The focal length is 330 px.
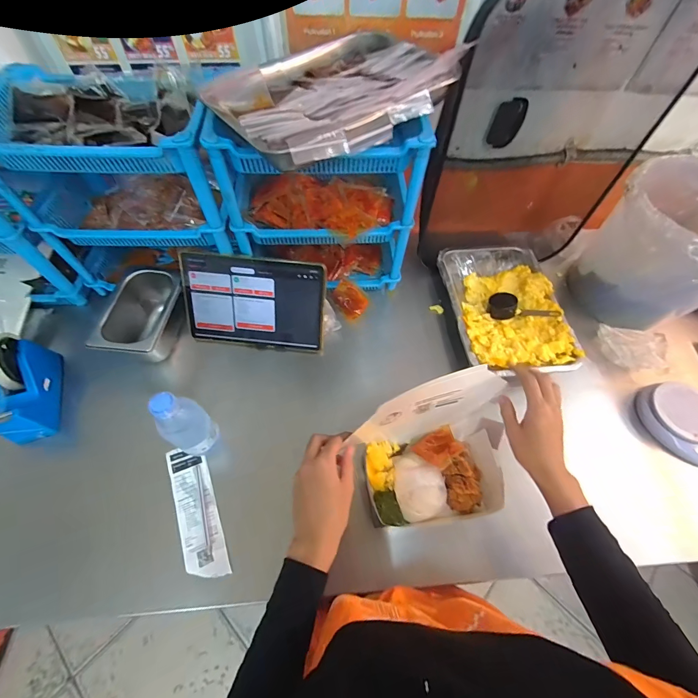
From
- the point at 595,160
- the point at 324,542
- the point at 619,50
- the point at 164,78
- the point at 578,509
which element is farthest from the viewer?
the point at 595,160

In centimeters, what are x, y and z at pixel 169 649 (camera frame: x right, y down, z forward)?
(-55.3, 92.9, 103.2)

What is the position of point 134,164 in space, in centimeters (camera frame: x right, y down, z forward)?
(-29.7, -25.5, 46.2)

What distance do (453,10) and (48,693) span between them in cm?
194.3

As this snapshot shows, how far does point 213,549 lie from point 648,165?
0.95 m

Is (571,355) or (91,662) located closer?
(571,355)

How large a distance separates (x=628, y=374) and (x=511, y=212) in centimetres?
43.9

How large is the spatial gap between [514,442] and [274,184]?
58.4cm

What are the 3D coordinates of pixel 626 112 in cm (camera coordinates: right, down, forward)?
(53.3, -45.4, 64.1)

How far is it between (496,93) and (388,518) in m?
0.74

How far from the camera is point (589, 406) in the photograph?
745 mm

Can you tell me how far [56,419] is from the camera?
0.55 m

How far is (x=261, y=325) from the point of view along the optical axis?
0.63 metres

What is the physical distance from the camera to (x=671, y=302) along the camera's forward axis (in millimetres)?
612

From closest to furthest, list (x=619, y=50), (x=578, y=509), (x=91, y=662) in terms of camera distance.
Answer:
(x=578, y=509)
(x=619, y=50)
(x=91, y=662)

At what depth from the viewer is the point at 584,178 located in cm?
74.2

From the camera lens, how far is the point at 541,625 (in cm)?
108.7

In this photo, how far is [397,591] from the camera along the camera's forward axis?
1.356ft

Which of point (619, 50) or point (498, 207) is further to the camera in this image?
point (498, 207)

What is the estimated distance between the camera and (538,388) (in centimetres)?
44.7

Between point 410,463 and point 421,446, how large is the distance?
1.27 inches

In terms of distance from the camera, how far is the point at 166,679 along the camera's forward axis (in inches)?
39.47

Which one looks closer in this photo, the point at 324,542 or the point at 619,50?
the point at 324,542
